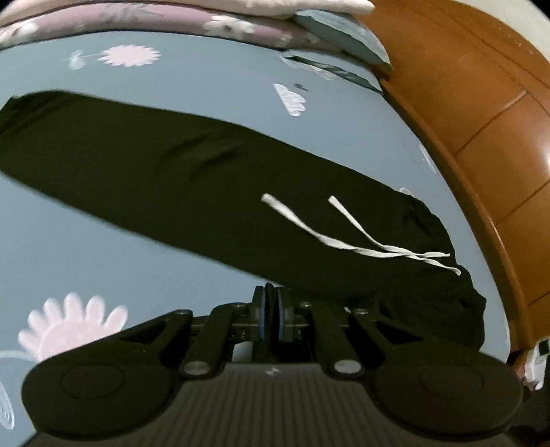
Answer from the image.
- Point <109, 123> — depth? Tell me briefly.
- Point <109, 123> sits about 30.1 cm away.
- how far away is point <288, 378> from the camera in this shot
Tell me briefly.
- I'd estimate 5.9 cm.
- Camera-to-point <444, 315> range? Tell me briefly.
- Somewhere near 33.1 cm.
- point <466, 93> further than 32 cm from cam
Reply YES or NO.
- YES.
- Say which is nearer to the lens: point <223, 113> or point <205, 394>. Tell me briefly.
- The closer one is point <205, 394>.
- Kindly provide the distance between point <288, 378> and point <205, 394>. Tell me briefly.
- approx 2.2 cm
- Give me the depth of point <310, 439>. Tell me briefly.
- Estimated at 3.9 cm.
